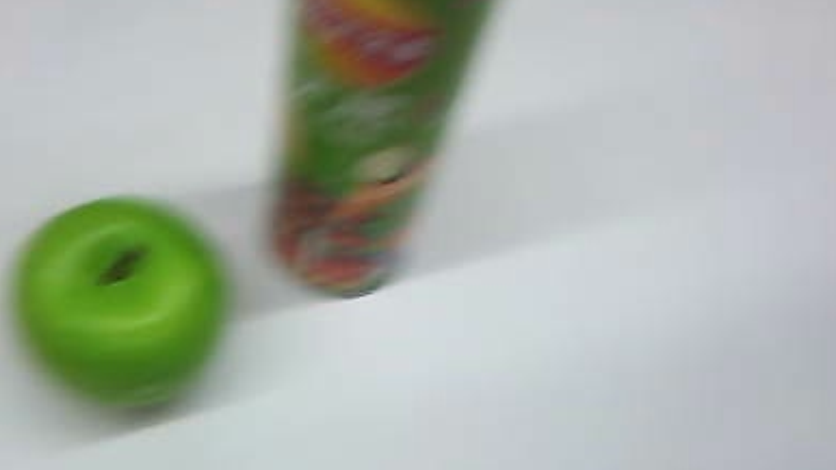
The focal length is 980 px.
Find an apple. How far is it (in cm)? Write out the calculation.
Position in the image: (120, 282)
Edges: (45, 223), (195, 373)
Size in the image = sqrt((195 - 45)**2 + (373 - 223)**2) = 212 px
True size ~ 7.7 cm
Distance = focal length * true size / size in the image = 980 * 7.7 / 212 = 35.6 cm
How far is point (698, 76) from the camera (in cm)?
54.1
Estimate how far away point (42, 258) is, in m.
0.35
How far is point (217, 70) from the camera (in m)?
0.48
